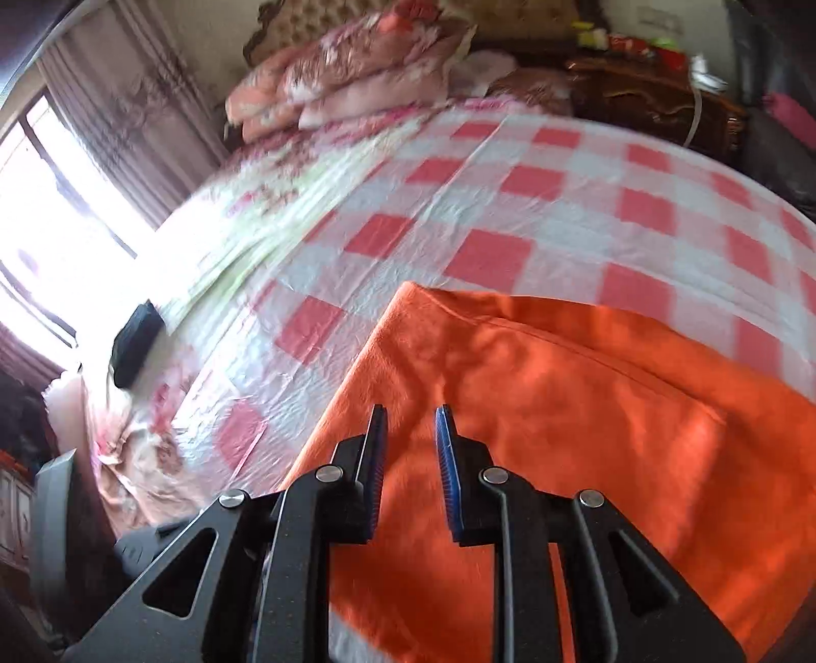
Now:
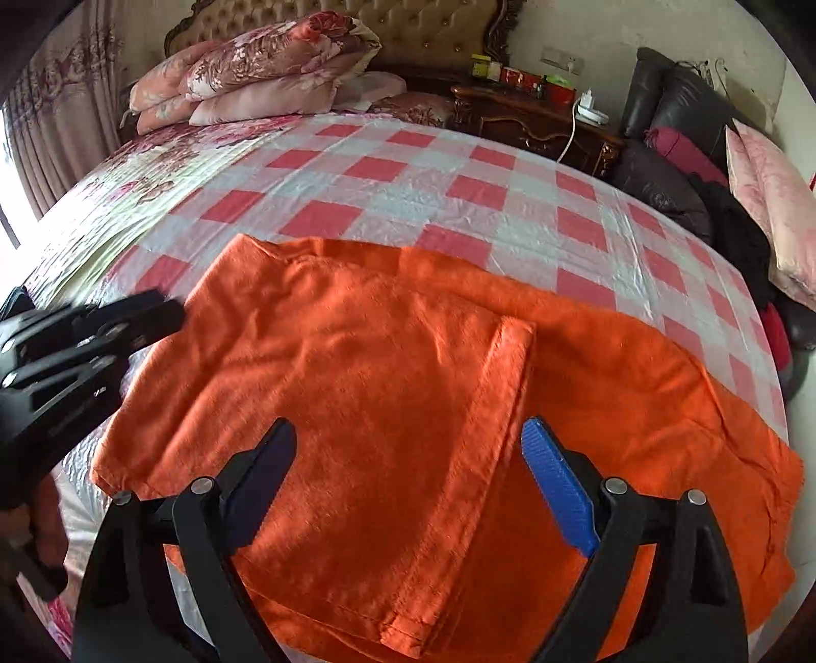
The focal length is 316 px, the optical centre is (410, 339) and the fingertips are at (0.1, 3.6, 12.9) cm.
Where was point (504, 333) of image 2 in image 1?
[701, 426]
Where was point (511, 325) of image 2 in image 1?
[708, 417]
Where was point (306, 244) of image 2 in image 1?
[490, 299]
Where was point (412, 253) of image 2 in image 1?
[608, 316]
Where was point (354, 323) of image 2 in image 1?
[557, 407]
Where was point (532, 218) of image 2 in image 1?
[703, 243]
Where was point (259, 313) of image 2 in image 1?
[447, 384]
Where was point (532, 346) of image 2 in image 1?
[724, 438]
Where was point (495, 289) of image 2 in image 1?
[691, 365]
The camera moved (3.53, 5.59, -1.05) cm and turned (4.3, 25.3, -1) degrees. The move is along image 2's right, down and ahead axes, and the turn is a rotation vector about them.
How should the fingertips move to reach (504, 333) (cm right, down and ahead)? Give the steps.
Match in image 1: (701, 426)
Lens distortion: too large to triangulate
Depth by eye ≈ 16.3 cm
Right of the camera ≈ 5.0 cm
Down from the camera ≈ -0.3 cm
Offset = (right, down, depth) - fingertips = (5.0, -0.3, 16.3) - (0.1, 3.6, 12.9) = (4.9, -3.9, 3.4) cm
Between the fingers? no
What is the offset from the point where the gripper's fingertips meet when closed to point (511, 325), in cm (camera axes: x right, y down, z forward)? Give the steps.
Match in image 1: (708, 417)
Lens distortion: too large to triangulate
Depth by eye ≈ 16.4 cm
Right of the camera ≈ 5.4 cm
Down from the camera ≈ -0.7 cm
Offset = (right, down, depth) - fingertips = (5.4, -0.7, 16.4) - (0.1, 3.6, 12.9) = (5.3, -4.3, 3.5) cm
Between the fingers? no
